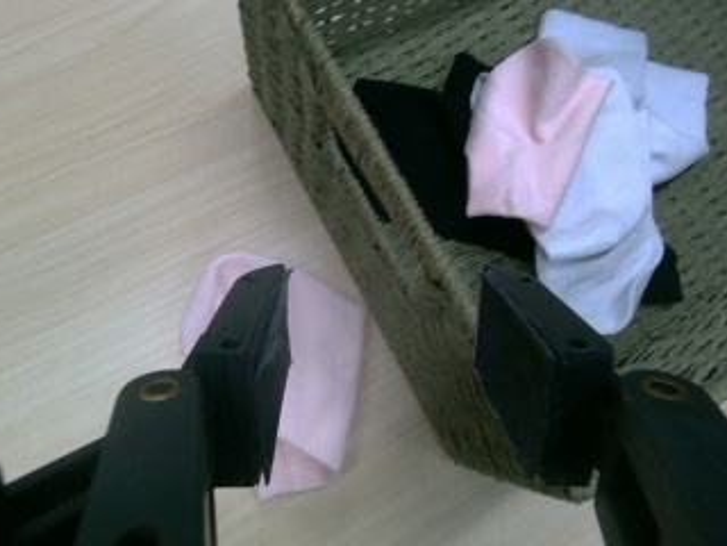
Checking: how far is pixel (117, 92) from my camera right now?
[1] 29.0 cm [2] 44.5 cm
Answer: [1]
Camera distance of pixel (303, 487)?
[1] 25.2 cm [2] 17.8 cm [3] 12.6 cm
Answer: [1]
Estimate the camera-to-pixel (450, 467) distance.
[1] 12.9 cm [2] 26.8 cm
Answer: [2]
